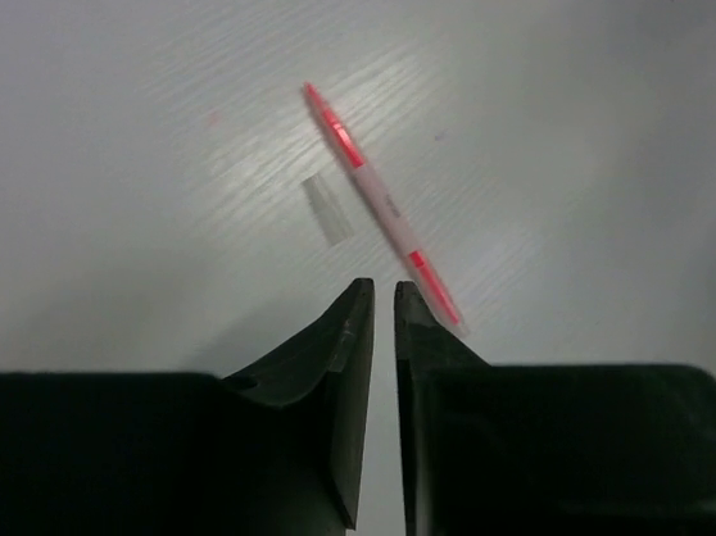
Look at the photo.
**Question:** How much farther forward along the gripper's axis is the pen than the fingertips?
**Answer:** 84 mm

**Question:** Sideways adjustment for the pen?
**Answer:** 7 mm to the left

